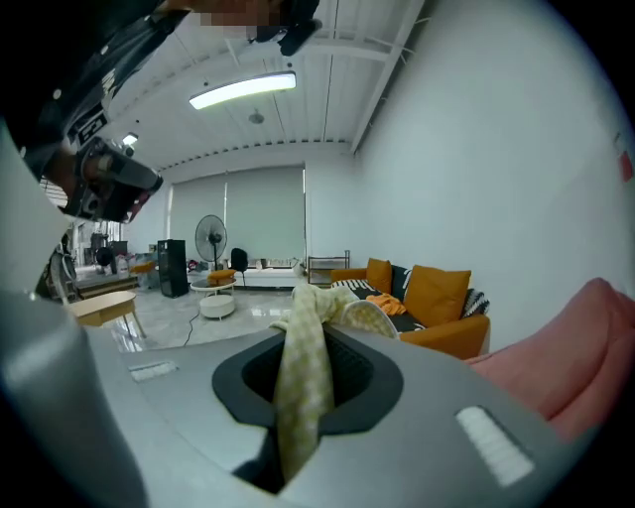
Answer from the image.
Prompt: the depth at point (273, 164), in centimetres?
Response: Roughly 258.1 cm from the viewpoint.

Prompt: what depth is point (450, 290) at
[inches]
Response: 25.0 in, roughly.

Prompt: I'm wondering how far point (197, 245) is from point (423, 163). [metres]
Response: Just about 3.132 m.

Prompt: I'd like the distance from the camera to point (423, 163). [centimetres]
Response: Approximately 95.1 cm.

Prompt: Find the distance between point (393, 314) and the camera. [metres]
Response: 0.958 m from the camera.

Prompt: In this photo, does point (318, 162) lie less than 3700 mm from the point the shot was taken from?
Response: Yes.

